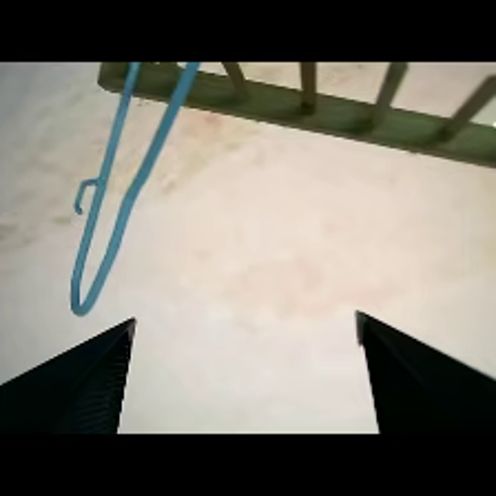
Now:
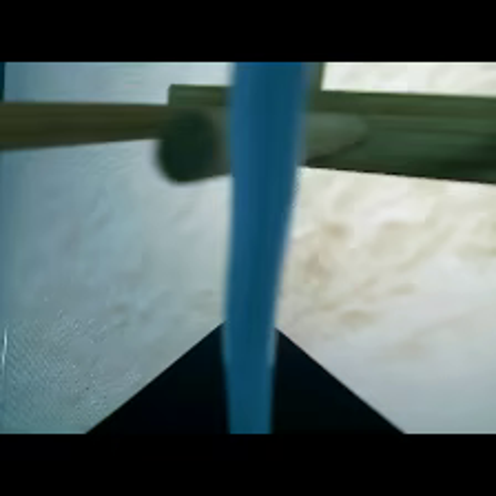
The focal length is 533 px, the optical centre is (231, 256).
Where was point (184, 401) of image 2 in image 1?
on the gripper
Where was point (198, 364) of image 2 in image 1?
on the gripper
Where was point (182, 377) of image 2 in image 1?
on the gripper
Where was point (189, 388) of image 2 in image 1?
on the gripper
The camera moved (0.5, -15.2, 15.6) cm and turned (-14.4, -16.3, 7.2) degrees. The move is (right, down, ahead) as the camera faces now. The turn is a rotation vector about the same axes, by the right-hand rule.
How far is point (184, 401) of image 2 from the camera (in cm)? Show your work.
In image 1: it moves with the camera, so can't triangulate
Depth ≈ 10.8 cm
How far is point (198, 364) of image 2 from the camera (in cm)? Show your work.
In image 1: it moves with the camera, so can't triangulate
Depth ≈ 12.3 cm
